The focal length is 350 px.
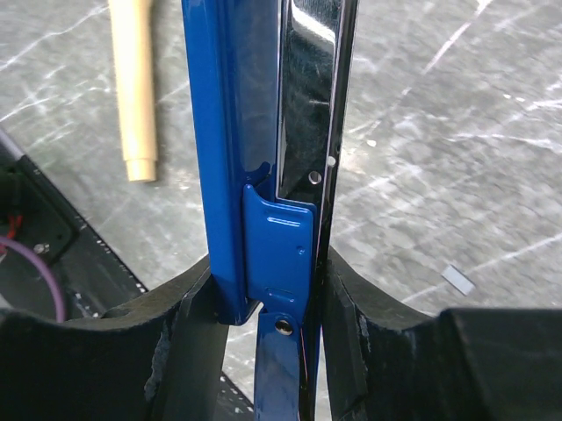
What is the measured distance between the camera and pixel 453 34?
0.31 m

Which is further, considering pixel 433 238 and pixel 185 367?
pixel 433 238

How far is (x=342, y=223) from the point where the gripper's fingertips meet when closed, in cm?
17.8

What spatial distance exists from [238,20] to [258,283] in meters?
0.07

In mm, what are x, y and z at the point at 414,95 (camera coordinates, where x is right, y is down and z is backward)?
(116, -103, -312)

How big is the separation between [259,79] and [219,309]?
0.07m

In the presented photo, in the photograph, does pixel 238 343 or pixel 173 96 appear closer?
pixel 238 343

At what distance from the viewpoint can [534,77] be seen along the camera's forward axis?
0.29 m

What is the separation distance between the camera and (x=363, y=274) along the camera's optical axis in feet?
1.02

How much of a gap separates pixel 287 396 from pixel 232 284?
51 mm

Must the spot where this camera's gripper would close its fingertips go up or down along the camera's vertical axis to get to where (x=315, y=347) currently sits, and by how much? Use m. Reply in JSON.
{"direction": "down", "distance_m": 0.030}

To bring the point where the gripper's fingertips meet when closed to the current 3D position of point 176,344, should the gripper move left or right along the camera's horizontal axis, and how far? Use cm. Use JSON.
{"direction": "left", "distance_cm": 1.7}

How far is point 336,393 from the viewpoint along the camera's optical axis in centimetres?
7.7

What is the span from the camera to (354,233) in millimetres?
315

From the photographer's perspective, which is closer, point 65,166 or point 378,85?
point 378,85

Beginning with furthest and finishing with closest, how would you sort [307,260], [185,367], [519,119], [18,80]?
[18,80]
[519,119]
[307,260]
[185,367]

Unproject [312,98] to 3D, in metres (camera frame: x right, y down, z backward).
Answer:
(0.006, -0.029, -0.090)

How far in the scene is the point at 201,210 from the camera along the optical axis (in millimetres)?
344

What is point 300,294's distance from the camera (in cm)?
10.4

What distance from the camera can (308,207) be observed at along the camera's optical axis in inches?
3.89

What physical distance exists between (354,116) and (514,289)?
0.20 m

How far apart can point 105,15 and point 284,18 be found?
0.39 m

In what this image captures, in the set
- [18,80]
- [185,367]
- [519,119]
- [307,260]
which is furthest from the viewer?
[18,80]

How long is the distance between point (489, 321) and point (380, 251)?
286 millimetres

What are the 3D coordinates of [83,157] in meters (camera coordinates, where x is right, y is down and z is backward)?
(-0.222, -0.056, -0.374)

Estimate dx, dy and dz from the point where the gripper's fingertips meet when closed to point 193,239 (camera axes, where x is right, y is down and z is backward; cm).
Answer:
(-8.8, 1.2, -19.5)

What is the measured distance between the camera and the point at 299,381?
4.68 inches
